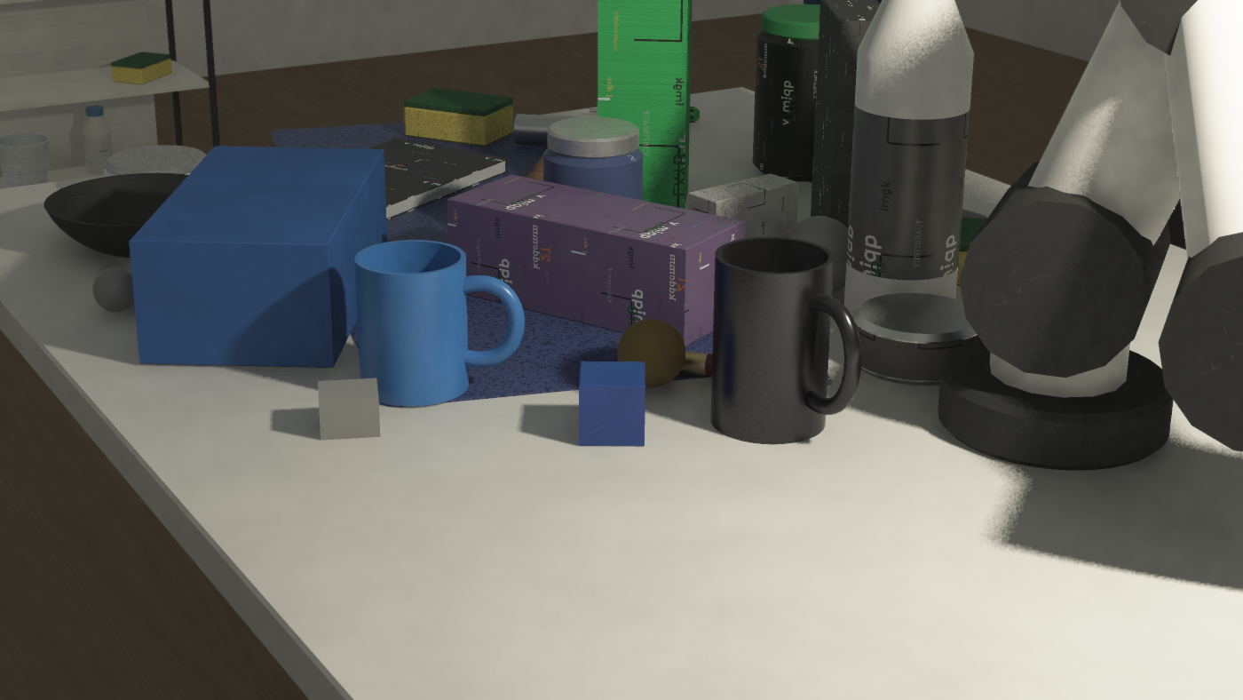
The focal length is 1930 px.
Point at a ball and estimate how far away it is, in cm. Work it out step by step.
Pixel: (653, 350)
Edge pixels: (628, 327), (678, 373)
Apparent span = √((678 − 628)² + (373 − 327)²) = 68 px
Physical span ≈ 4.2 cm
Distance from the camera = focal length × physical span ÷ apparent span = 1930 × 4.2 ÷ 68 = 119.2 cm
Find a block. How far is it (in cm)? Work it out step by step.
Pixel: (349, 409)
Edge pixels: (347, 379), (350, 438)
Apparent span = √((350 − 347)² + (438 − 379)²) = 59 px
Physical span ≈ 3.5 cm
Distance from the camera = focal length × physical span ÷ apparent span = 1930 × 3.5 ÷ 59 = 114.5 cm
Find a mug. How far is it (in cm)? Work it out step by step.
Pixel: (777, 341)
Edge pixels: (784, 443), (790, 238)
Apparent span = √((790 − 784)² + (443 − 238)²) = 205 px
Physical span ≈ 12.4 cm
Distance from the camera = focal length × physical span ÷ apparent span = 1930 × 12.4 ÷ 205 = 116.7 cm
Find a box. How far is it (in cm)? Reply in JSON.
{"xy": [257, 258], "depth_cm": 121.5}
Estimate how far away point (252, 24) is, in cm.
492.1
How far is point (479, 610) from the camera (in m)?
0.95
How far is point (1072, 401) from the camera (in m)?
1.11
